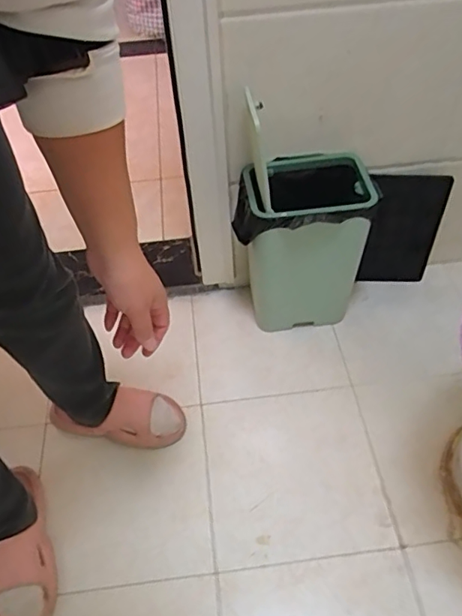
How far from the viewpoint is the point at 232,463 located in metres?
0.911

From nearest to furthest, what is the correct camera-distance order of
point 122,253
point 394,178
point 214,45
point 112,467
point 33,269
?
point 122,253
point 33,269
point 214,45
point 112,467
point 394,178

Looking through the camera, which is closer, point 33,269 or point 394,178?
point 33,269

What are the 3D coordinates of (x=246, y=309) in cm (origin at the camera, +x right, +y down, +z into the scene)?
(3.4, 0.3, 113.4)

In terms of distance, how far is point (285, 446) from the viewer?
924mm

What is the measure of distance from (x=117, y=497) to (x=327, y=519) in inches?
14.19

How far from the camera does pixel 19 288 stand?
63.0 centimetres

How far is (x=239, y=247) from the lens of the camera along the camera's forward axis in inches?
41.80

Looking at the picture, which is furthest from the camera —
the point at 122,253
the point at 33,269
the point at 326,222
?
the point at 326,222

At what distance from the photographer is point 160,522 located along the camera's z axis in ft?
2.837

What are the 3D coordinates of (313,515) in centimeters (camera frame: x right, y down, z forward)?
(13.6, 34.0, 84.7)

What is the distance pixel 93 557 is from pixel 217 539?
0.665 ft

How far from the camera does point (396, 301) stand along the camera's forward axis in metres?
1.119

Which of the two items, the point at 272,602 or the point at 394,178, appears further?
the point at 394,178

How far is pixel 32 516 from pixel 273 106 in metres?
0.769

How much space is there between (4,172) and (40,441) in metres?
0.554

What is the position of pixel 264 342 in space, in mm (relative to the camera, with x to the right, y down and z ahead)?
(70, 72, 1076)

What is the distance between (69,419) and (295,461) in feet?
1.375

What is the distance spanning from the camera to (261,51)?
2.536 feet

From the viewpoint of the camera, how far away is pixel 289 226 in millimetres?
835

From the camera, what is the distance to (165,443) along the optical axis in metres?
0.939

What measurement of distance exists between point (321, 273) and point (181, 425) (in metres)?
0.379
